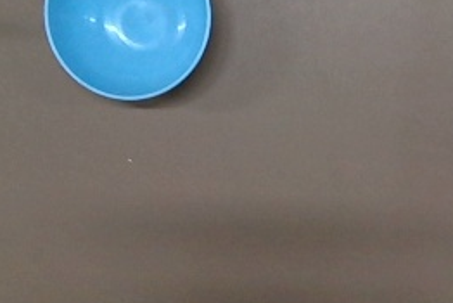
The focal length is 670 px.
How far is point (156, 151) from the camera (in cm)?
59.9
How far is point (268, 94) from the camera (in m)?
0.590
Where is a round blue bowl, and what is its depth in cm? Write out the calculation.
Position in the image: (128, 2)
Opposite edges: (45, 14), (210, 14)
Span in the image = 210 − 45 = 165 px
Real span ≈ 13.2 cm
Distance = focal length × real span ÷ span in the image = 670 × 13.2 ÷ 165 = 53.6 cm
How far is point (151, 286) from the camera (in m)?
0.614
